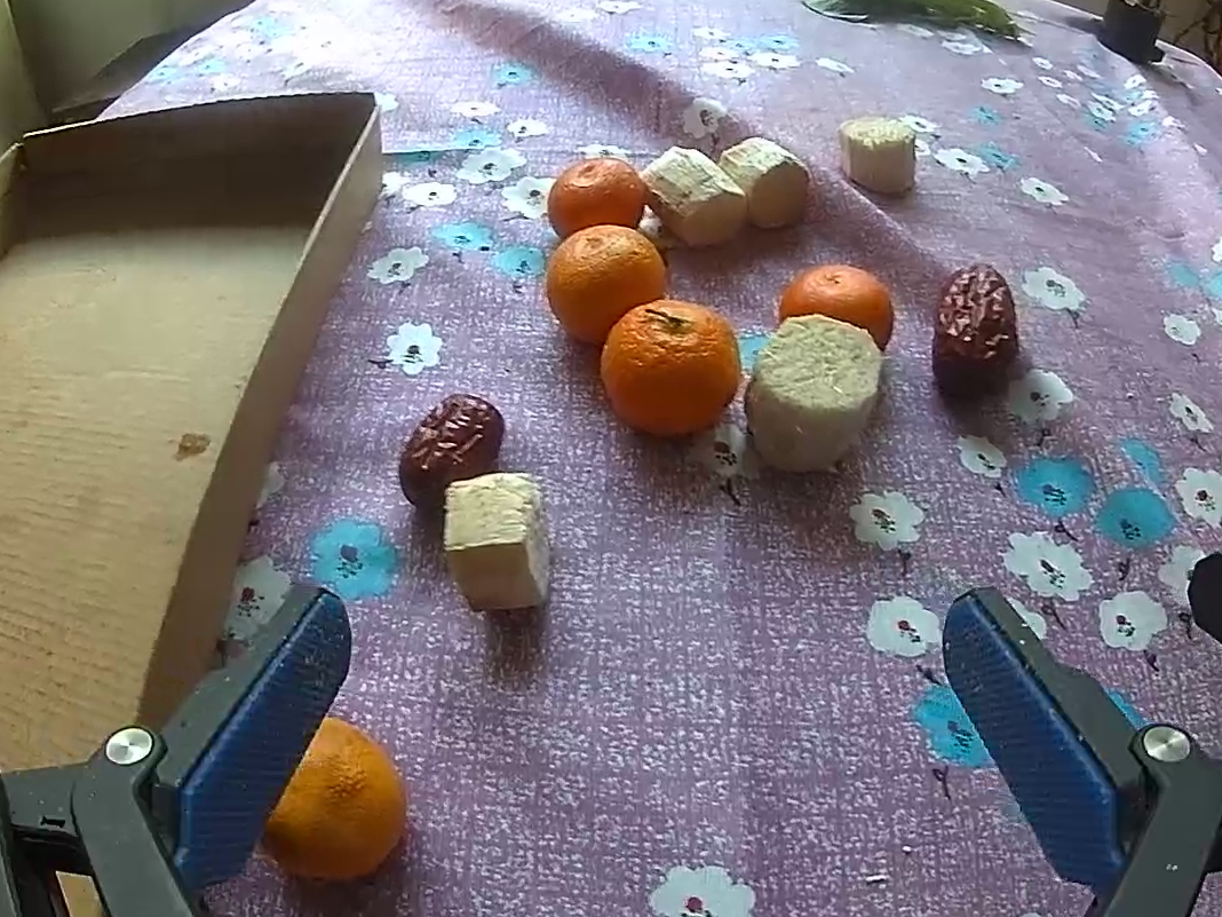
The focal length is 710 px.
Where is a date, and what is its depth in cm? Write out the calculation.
Pixel: (451, 434)
Opposite edges: (402, 490), (498, 411)
Span in pixels = √((498 − 402)² + (490 − 411)²) = 124 px
Physical span ≈ 3.1 cm
Depth = focal length × physical span / span in pixels = 710 × 3.1 / 124 = 17.8 cm
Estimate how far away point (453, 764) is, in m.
0.129
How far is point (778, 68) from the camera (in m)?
0.358
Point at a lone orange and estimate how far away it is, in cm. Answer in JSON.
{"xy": [334, 801], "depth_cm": 10.1}
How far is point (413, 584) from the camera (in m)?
0.157
